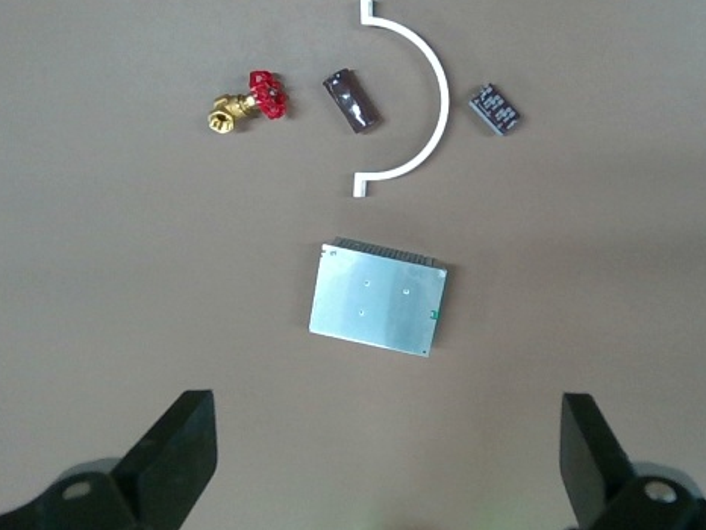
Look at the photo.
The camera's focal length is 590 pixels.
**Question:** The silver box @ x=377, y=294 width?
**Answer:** 12.8 cm

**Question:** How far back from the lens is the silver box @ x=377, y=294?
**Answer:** 60.6 cm

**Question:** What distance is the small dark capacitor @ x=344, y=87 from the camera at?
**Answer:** 58.3 cm

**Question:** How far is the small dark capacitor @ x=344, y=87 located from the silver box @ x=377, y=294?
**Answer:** 21.3 cm

